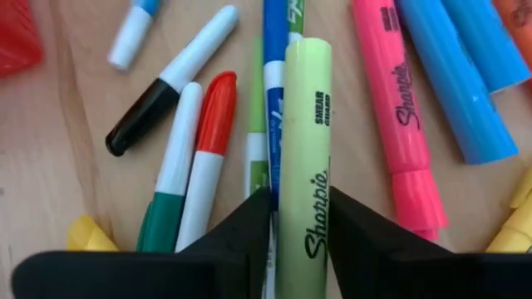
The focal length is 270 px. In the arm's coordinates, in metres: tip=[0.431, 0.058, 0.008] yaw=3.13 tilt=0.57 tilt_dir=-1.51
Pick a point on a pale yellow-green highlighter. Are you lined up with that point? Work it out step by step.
Pale yellow-green highlighter: at (303, 158)
Spot straight below the gripper: (293, 195)
Gap right in the image: about 0.002 m
Gap up in the image: about 0.010 m
Image right, in the arm's axes = (cos(yaw), sin(yaw)) = (cos(3.13), sin(3.13)) = (-1.000, 0.012)
Image up, in the arm's axes = (-sin(yaw), cos(yaw)) = (-0.012, -1.000)
Move = gap right * image right + gap up * image up = 0.002 * (-1.000, 0.012) + 0.010 * (-0.012, -1.000) = (-0.002, -0.010) m
New position = tip + move = (0.431, 0.058) + (-0.002, -0.010) = (0.429, 0.048) m
Distance to move = sqrt((-0.002)^2 + (-0.010)^2) = 0.010 m
Lined up (within 0.02 m)? 0.010 < 0.02, so yes
